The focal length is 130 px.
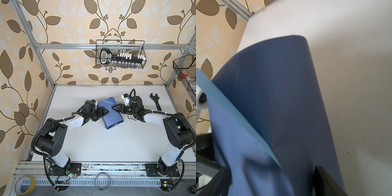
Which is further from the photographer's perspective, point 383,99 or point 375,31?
point 375,31

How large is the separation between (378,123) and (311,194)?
115 millimetres

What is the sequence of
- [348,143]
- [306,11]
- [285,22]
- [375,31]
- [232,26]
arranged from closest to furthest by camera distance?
1. [348,143]
2. [375,31]
3. [306,11]
4. [285,22]
5. [232,26]

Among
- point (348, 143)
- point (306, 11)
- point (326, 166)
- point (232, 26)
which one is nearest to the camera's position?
point (326, 166)

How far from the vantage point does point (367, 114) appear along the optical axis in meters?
0.17

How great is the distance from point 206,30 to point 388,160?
2.355 ft

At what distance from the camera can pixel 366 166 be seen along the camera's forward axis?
15.9 centimetres

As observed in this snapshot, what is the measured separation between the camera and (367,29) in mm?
207

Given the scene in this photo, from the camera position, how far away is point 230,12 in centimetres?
59.2

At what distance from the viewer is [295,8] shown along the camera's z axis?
1.148 feet

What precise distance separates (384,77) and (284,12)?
1.068 feet

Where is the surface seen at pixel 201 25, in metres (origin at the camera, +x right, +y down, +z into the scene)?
(-0.415, -0.307, 0.513)

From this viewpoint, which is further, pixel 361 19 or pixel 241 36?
pixel 241 36

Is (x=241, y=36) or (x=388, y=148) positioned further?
(x=241, y=36)

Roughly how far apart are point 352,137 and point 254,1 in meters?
0.61

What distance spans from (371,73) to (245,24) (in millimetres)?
676

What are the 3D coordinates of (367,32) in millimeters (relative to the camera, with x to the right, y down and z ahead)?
(102, -87, 205)

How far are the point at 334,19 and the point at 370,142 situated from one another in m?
0.20

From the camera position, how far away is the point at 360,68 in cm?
19.6

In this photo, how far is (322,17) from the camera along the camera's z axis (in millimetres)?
273

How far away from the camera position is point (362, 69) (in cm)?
19.4

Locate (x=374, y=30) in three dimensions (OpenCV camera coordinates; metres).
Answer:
(0.108, -0.086, 0.200)

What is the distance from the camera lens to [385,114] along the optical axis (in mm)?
163
